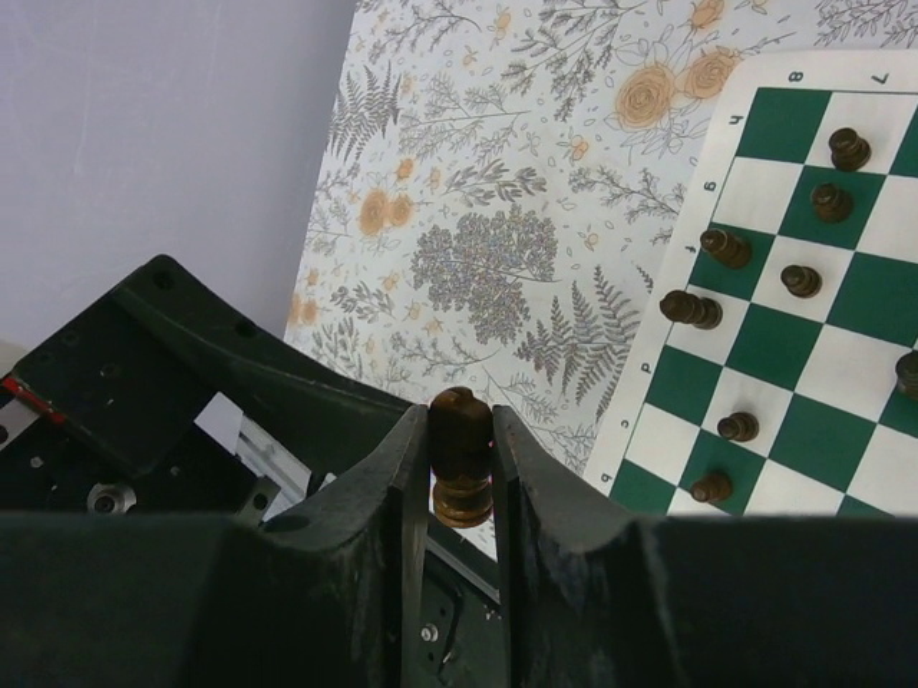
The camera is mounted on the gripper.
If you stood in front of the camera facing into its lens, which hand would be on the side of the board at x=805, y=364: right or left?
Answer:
Left.
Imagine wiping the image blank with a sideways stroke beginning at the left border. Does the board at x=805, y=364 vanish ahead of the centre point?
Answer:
No.
